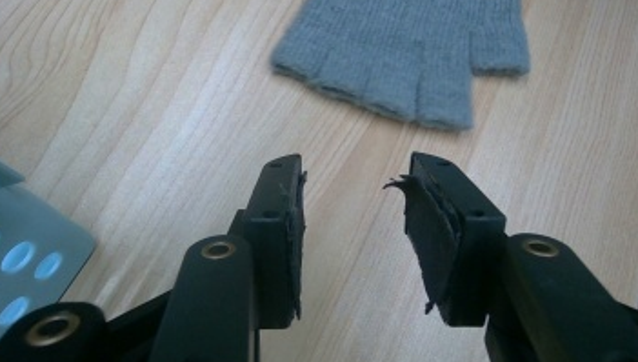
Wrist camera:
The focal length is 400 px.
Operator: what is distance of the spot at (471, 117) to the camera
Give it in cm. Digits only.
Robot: 18.1
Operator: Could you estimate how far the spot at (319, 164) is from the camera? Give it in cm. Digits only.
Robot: 16.6
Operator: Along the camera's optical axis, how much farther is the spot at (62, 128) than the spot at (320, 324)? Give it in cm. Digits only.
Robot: 2.2
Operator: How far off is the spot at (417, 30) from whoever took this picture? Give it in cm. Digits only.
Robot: 19.8
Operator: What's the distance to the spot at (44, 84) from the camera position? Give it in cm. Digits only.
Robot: 17.1
